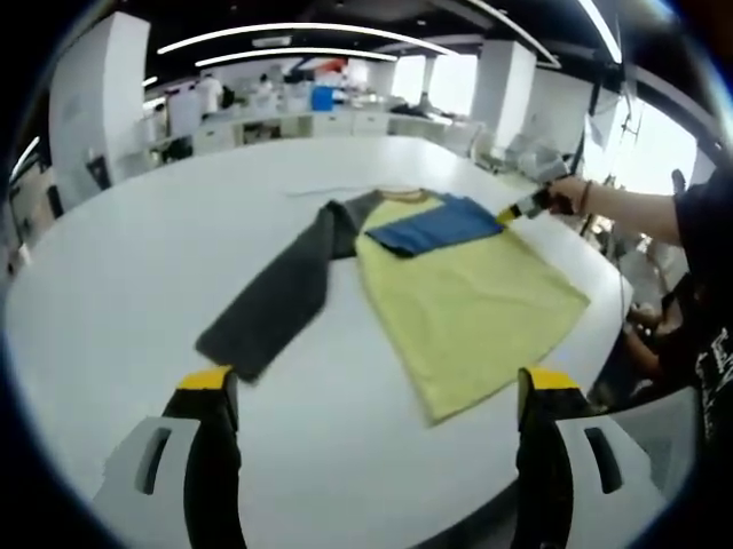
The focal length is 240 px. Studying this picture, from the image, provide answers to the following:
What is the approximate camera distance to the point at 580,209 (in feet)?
0.998

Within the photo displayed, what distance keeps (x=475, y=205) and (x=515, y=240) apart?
0.130 meters

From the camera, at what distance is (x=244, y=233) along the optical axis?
36.0cm

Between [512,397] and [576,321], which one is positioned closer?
[512,397]

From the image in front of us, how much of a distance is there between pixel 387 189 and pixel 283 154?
42.6 centimetres

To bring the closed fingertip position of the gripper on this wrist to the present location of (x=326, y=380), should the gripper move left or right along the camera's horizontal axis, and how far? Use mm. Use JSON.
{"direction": "left", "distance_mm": 42}

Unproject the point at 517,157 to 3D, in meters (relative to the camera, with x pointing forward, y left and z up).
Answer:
(2.860, -2.074, 1.662)

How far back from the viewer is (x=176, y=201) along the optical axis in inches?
17.28

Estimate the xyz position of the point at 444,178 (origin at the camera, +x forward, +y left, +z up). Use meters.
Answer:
(0.659, -0.203, 0.268)

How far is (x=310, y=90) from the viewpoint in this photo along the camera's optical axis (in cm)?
179.1

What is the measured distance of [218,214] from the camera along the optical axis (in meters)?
0.402

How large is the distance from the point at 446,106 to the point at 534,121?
202.0cm

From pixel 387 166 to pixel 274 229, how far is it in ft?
1.438

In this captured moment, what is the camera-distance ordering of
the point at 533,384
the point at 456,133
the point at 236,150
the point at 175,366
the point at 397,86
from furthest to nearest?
the point at 397,86 > the point at 456,133 > the point at 236,150 > the point at 175,366 > the point at 533,384

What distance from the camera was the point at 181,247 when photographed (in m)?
0.317

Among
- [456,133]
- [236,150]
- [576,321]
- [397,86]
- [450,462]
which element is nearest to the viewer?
[450,462]

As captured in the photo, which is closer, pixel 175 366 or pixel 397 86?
pixel 175 366

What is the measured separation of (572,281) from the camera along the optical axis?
0.361m

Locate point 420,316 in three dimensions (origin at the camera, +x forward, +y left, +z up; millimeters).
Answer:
(271, -51, -52)

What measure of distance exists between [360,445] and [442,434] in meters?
0.072

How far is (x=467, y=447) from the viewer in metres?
0.162

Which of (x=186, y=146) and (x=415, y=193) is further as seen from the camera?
(x=186, y=146)

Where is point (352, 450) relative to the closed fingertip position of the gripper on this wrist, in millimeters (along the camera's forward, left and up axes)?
(34, 17, -96)

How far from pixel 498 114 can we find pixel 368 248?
14.447 ft

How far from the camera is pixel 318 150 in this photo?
76.7 centimetres

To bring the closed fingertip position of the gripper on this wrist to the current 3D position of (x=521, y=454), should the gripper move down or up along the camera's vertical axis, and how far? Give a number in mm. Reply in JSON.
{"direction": "down", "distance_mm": 17}

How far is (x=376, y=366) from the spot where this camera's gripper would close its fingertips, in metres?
0.106
